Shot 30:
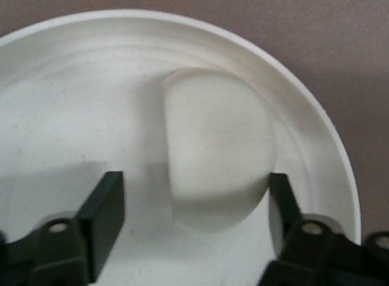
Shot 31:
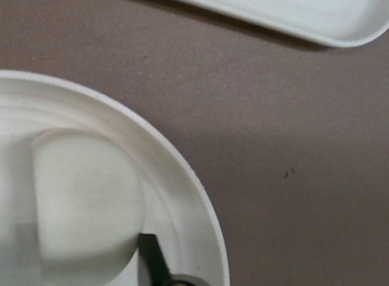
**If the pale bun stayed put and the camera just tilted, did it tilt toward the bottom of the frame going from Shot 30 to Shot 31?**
No.

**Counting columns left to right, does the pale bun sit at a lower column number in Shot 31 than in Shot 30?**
Yes.

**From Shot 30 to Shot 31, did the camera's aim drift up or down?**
Up.

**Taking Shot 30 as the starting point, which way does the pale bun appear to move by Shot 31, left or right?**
Left.

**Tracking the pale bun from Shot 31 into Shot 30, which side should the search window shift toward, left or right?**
Right.

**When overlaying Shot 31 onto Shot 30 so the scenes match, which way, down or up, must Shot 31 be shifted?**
Up.

